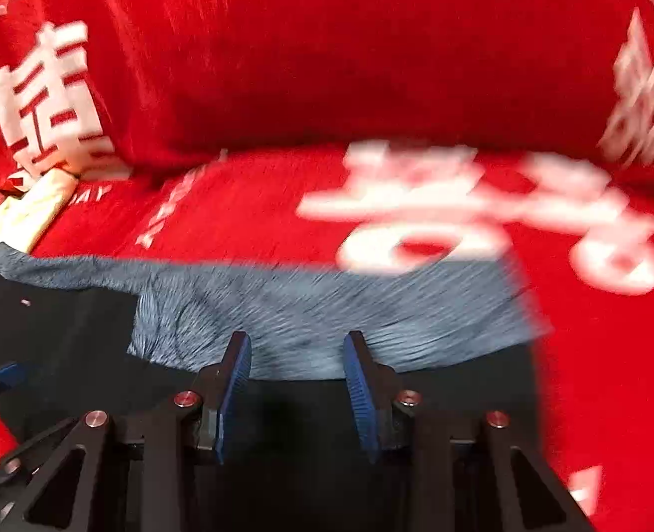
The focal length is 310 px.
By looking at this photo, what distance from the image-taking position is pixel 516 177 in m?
0.248

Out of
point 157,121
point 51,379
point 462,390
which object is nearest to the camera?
point 462,390

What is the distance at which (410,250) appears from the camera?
208mm

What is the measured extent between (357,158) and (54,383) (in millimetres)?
345

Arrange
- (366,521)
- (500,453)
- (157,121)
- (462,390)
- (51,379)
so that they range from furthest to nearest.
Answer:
(157,121) → (51,379) → (462,390) → (366,521) → (500,453)

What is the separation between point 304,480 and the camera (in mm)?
112

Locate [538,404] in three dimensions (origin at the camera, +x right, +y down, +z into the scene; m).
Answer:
(0.107, 0.067, 0.113)

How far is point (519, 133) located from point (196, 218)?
1.097 feet

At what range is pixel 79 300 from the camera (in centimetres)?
19.7

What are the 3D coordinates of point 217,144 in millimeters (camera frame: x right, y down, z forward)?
(-128, -145, 327)

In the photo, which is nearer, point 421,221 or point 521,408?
point 521,408

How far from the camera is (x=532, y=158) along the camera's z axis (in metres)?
0.261

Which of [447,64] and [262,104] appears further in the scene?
[262,104]

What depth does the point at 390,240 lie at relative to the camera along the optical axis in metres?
0.216

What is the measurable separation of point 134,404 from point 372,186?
0.247 metres

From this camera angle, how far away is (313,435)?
0.125 meters

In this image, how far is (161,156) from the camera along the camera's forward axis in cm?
34.1

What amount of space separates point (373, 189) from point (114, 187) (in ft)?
1.258

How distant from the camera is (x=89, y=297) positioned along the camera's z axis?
0.194 meters

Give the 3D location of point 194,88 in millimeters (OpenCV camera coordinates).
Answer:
(-136, -190, 264)

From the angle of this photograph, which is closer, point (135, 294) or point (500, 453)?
point (500, 453)

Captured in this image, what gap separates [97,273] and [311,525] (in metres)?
0.240

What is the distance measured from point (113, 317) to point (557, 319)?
0.303 metres
